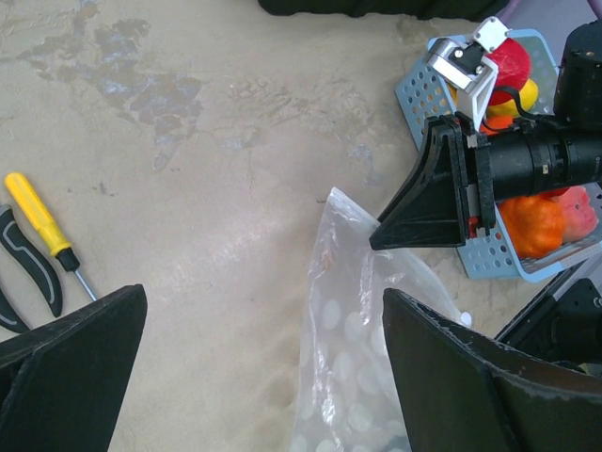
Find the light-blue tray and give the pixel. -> <492, 262>
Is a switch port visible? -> no
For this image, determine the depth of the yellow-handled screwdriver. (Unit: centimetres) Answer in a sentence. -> The estimated depth of the yellow-handled screwdriver from the camera is 33.4 cm.
